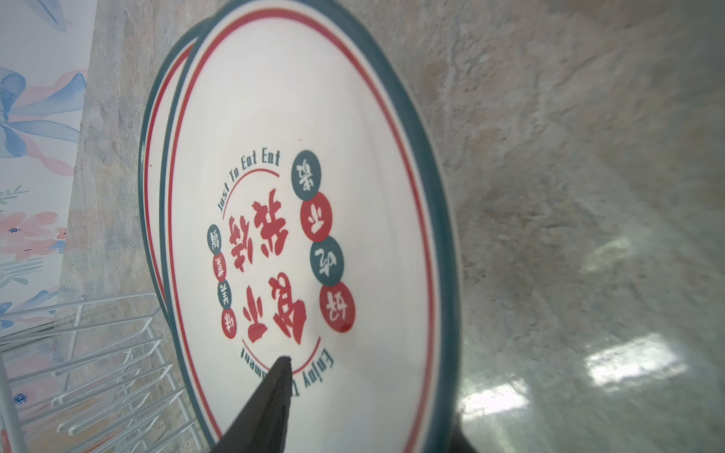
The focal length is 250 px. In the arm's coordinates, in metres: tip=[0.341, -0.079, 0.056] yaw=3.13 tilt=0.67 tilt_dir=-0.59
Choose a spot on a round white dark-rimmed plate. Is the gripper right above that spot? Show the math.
Round white dark-rimmed plate: at (308, 244)
Spot straight below the gripper: (350, 360)
Gap right in the image: about -0.025 m
Gap up in the image: about 0.041 m
Image right, in the arm's axes = (cos(yaw), sin(yaw)) = (cos(3.13), sin(3.13)) = (-1.000, 0.012)
Image up, in the arm's axes = (-sin(yaw), cos(yaw)) = (-0.012, -1.000)
Move = gap right * image right + gap up * image up = -0.025 * (-1.000, 0.012) + 0.041 * (-0.012, -1.000) = (0.025, -0.041) m
New position = tip + move = (0.341, -0.079) + (0.025, -0.041) = (0.366, -0.120) m
Distance to move = sqrt(0.025^2 + (-0.041)^2) = 0.048 m
Lined up (within 0.02 m)? 0.048 >= 0.02, so no
